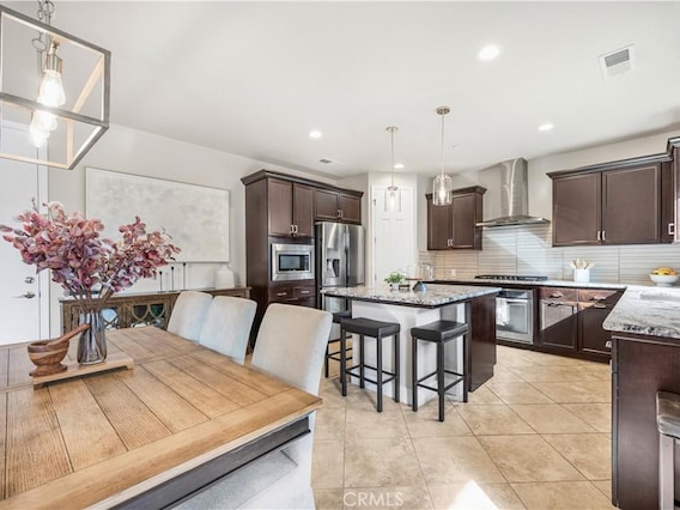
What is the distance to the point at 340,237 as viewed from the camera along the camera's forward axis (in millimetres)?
4807

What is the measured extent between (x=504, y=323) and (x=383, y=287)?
197cm

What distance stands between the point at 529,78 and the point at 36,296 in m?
4.68

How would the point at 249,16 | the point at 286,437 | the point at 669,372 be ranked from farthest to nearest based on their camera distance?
the point at 249,16 → the point at 669,372 → the point at 286,437

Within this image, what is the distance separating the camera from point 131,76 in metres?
2.59

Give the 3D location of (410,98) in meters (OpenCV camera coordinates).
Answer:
(0.64, -1.41, 2.81)

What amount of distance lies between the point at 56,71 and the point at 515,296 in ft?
14.9

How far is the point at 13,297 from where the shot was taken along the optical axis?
2949mm

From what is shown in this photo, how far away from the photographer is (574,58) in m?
2.17

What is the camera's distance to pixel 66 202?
326 centimetres

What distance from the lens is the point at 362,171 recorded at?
206 inches

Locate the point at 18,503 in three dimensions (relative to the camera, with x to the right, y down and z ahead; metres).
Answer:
(-0.63, 0.49, 0.66)

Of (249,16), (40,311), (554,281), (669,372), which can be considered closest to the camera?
(669,372)

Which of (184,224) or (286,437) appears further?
(184,224)

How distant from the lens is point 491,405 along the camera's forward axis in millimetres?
2561

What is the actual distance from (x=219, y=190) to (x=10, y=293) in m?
2.21

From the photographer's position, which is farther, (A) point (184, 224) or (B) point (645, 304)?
(A) point (184, 224)

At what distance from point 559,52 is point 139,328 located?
137 inches

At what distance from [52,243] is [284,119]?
2.49 meters

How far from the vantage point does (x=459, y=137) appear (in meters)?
3.68

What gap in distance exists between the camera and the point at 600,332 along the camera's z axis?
11.2 feet

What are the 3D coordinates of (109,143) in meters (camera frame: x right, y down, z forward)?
(-2.43, -1.19, 3.49)

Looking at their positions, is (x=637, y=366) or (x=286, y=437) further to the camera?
(x=637, y=366)
